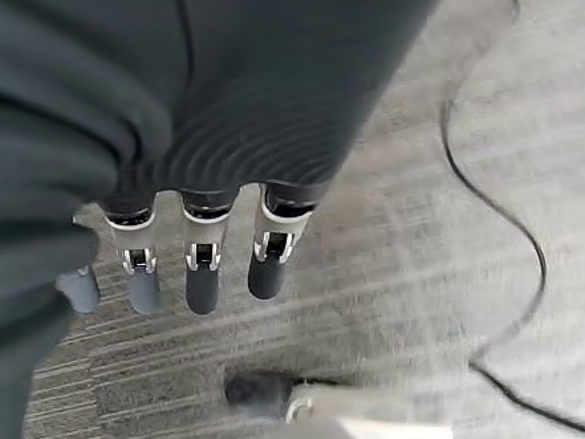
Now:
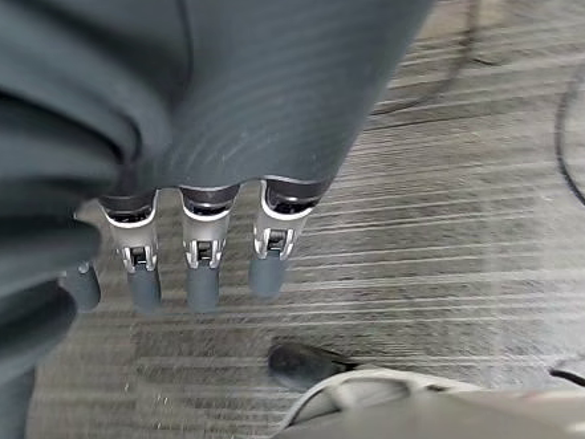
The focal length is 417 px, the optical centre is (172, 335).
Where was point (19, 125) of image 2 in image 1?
on the gripper
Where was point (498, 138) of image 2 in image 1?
[385, 153]
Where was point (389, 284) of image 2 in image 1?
[319, 300]
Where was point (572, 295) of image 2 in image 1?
[484, 279]
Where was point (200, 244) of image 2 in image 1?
on the gripper
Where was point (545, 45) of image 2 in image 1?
[409, 64]
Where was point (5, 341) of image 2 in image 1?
on the gripper
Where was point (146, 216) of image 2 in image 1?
on the gripper
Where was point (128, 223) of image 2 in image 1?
on the gripper
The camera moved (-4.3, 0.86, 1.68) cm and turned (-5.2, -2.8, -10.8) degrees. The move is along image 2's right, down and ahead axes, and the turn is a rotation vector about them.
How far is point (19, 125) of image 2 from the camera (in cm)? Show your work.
Same point in image 1: it moves with the camera, so can't triangulate
Depth: about 5.0 cm
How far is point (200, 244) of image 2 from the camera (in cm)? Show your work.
Same point in image 1: it moves with the camera, so can't triangulate
Depth: about 16.6 cm
